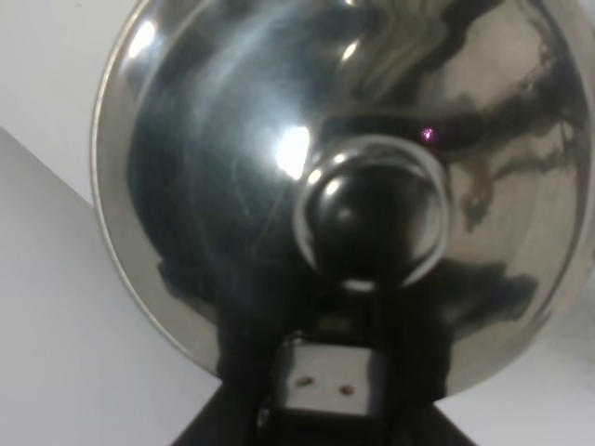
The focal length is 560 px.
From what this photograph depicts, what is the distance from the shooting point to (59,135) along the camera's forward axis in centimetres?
38.6

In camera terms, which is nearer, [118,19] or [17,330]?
[118,19]

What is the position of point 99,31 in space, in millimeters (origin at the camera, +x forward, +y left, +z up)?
(291, 101, 96)

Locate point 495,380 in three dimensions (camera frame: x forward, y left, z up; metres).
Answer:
(0.251, -0.087, -0.071)

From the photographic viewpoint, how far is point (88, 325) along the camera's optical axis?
0.385 metres

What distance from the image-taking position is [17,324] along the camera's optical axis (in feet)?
1.239

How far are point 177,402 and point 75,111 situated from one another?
19.7 centimetres

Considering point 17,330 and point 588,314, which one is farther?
point 17,330

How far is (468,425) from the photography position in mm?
281

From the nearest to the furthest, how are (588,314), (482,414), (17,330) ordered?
(588,314)
(482,414)
(17,330)

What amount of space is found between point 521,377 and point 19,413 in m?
0.294

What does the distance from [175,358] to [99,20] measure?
8.65 inches

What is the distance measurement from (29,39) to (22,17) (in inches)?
0.55

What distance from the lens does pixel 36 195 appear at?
0.419m

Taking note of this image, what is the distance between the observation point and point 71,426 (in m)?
0.355

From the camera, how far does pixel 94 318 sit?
0.388 meters

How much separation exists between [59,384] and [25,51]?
0.210m

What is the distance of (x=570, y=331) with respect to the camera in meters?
0.212

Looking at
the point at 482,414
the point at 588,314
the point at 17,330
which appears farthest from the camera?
the point at 17,330

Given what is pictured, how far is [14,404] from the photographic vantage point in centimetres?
35.5

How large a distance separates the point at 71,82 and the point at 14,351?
17.7 cm

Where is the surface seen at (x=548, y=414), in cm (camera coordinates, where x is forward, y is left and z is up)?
(24.3, -10.7, -8.3)

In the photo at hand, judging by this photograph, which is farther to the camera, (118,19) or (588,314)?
(118,19)
